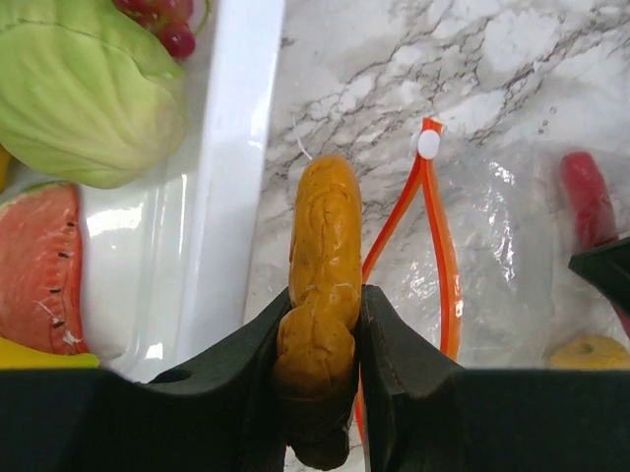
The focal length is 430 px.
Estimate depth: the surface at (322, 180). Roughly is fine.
128 mm
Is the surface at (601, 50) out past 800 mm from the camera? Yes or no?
no
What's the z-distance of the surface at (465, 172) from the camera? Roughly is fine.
318 mm
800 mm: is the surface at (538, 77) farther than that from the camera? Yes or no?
no
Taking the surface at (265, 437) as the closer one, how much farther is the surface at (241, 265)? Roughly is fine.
70 mm
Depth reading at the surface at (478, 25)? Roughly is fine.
310 mm
